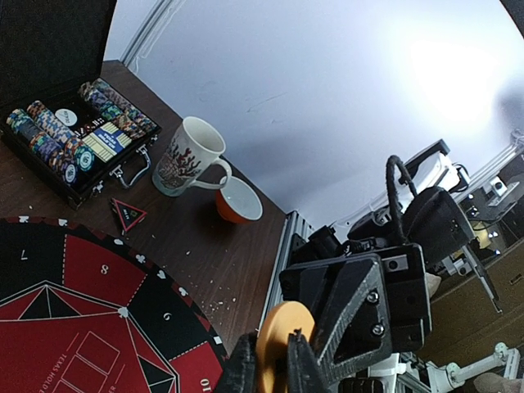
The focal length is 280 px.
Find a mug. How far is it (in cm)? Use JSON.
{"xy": [197, 145], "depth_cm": 43.2}
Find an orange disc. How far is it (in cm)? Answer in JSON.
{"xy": [288, 317], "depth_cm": 9.5}
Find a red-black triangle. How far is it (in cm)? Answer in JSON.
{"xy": [129, 214], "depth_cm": 40.5}
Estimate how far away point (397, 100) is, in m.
0.655
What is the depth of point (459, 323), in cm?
212.3
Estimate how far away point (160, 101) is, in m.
0.691
